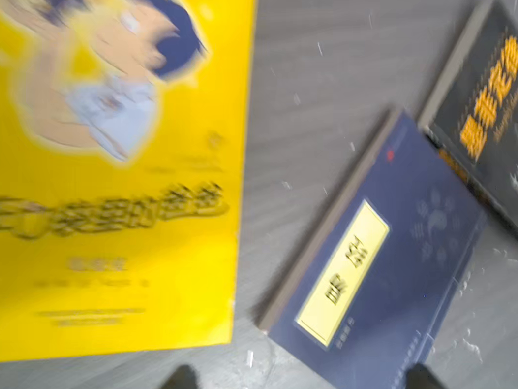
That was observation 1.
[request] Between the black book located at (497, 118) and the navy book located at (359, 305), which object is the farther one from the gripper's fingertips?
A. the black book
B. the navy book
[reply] A. the black book
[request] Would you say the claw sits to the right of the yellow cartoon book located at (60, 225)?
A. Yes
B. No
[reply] A. Yes
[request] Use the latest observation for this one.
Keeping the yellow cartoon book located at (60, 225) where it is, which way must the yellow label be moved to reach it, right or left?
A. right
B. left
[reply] B. left
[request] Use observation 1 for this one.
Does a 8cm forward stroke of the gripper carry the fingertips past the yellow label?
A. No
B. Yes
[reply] A. No
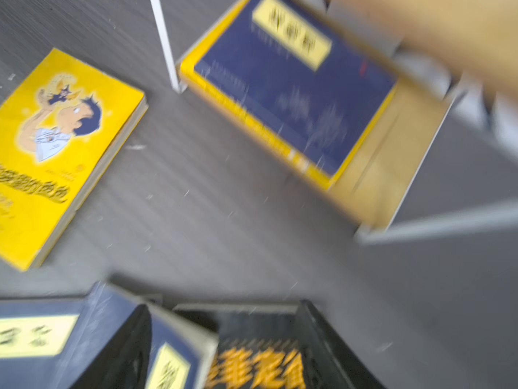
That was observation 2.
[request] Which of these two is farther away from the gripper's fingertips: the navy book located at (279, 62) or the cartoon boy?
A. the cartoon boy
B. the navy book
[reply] A. the cartoon boy
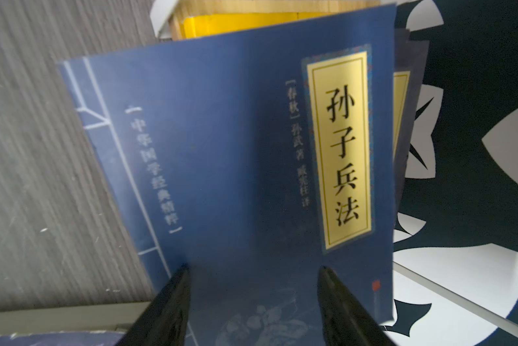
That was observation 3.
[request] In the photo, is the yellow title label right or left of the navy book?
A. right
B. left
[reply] A. right
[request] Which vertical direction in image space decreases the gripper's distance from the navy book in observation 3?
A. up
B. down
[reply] A. up
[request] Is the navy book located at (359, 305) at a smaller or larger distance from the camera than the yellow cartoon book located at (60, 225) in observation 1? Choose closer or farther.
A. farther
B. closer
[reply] A. farther
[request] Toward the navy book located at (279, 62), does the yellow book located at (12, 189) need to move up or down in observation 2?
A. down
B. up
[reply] B. up
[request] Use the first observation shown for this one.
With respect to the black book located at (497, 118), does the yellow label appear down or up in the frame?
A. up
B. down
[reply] B. down
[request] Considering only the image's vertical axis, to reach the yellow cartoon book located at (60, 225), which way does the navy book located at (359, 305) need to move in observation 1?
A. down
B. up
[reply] B. up
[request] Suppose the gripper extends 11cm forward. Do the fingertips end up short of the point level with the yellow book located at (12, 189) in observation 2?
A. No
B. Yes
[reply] B. Yes
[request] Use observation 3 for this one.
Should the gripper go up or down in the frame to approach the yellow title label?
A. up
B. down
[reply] A. up
